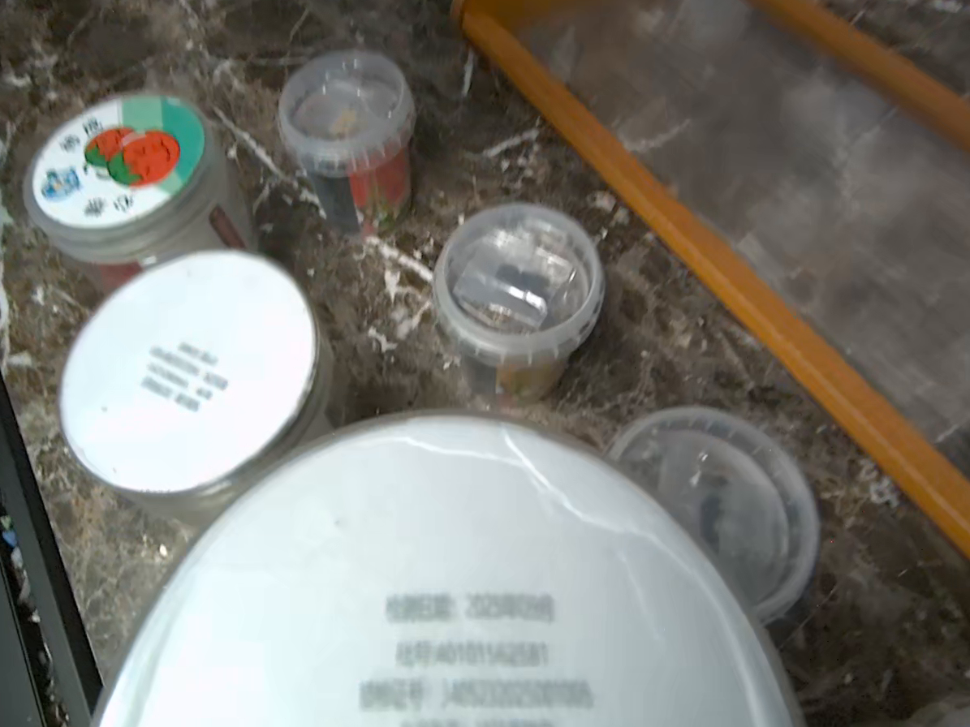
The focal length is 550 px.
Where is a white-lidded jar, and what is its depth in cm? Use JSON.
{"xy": [134, 196], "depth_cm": 23.0}
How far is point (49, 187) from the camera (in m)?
0.235
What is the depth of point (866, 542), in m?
0.228
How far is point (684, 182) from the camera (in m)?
0.315
